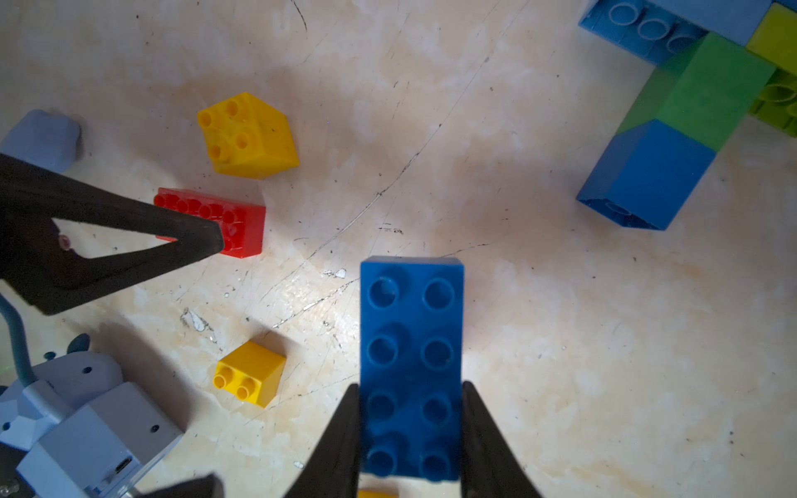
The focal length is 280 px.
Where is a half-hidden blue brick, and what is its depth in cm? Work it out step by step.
Location: (411, 289)
Edge pixels: (360, 368), (460, 369)
Apparent span = √((460 - 360)² + (369 - 368)²) = 100 px
True span ≈ 3.0 cm
Distance from the camera = focal length × true span / apparent span = 280 × 3.0 / 100 = 8.4 cm
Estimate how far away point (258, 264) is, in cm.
19.6
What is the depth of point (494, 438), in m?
0.071
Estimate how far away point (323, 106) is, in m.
0.178
